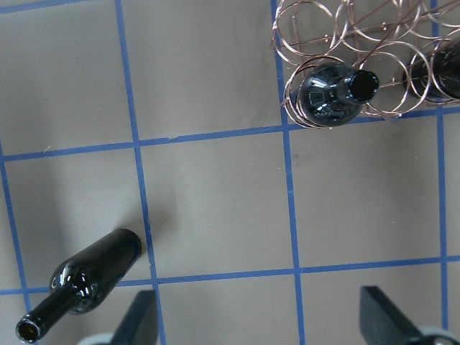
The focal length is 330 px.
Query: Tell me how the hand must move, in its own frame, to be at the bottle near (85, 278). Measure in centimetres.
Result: left: 19.0 cm, down: 9.2 cm and forward: 23.6 cm
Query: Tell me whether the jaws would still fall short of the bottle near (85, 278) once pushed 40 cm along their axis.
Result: no
